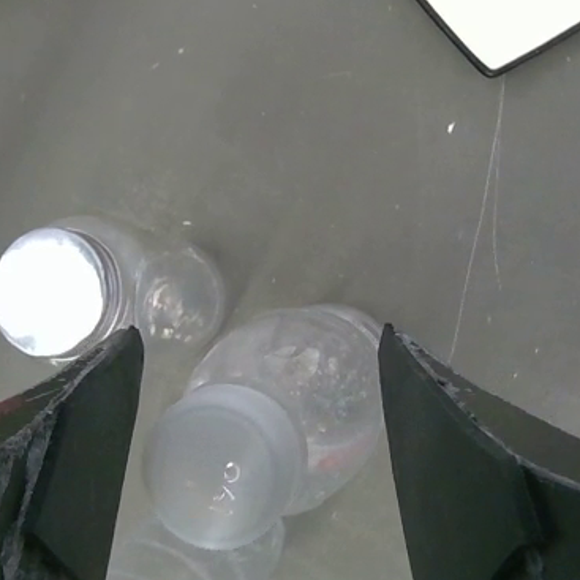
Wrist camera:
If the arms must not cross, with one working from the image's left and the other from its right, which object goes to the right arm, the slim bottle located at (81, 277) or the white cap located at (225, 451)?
The white cap.
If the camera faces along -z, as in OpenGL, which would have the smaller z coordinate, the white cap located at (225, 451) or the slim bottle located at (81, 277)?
The slim bottle.
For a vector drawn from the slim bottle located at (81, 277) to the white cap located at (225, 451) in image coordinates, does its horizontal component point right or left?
Right.
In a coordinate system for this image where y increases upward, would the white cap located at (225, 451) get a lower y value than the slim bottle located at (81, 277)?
Yes.
